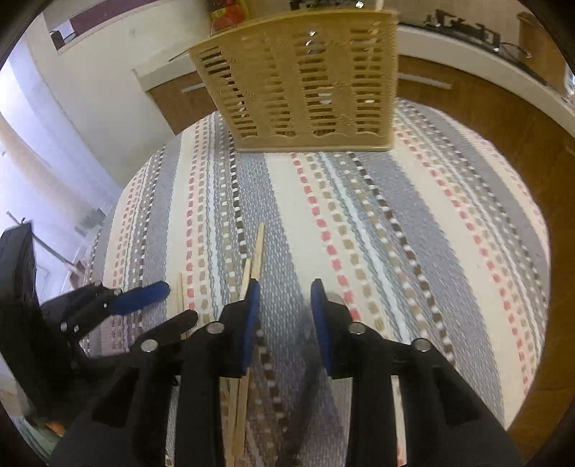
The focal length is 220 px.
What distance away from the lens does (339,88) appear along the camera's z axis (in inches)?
6.05

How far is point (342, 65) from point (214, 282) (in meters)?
0.21

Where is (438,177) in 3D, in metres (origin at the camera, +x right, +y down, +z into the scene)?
(0.147, -0.055, 0.173)

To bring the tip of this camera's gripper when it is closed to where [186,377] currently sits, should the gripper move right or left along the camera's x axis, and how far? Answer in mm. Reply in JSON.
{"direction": "left", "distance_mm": 32}

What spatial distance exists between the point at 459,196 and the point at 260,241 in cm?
19.0

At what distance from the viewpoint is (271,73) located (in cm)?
15.2

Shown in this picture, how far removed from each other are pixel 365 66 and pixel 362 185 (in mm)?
106

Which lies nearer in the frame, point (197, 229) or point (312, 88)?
point (312, 88)

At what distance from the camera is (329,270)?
0.521ft

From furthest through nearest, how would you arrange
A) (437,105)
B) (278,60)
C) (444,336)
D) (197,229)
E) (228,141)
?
(437,105), (228,141), (197,229), (278,60), (444,336)

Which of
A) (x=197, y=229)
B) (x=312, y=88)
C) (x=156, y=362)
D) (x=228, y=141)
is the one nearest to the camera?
(x=156, y=362)

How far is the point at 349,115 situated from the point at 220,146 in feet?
0.57

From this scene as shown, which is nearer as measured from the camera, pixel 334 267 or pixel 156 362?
pixel 156 362

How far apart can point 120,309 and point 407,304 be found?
225 mm

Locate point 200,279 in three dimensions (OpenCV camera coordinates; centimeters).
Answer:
(-7.5, 4.0, 18.0)

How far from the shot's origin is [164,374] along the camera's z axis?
6.0 centimetres

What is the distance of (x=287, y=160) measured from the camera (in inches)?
8.88

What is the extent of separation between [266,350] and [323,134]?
0.20 metres

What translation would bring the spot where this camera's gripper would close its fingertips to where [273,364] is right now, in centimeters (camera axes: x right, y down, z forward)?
(-1.0, 5.4, 0.5)

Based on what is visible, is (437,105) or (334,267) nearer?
(334,267)

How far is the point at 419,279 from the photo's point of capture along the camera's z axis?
0.452 ft

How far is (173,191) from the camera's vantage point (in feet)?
0.82

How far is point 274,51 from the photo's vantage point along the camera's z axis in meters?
0.13

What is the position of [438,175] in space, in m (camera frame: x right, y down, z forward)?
(0.148, -0.056, 0.174)

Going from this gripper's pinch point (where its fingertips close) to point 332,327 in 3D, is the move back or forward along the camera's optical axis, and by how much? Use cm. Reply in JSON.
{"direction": "back", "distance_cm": 4.7}

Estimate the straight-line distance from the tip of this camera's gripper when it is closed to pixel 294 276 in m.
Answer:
0.03

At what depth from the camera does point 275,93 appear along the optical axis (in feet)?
0.56
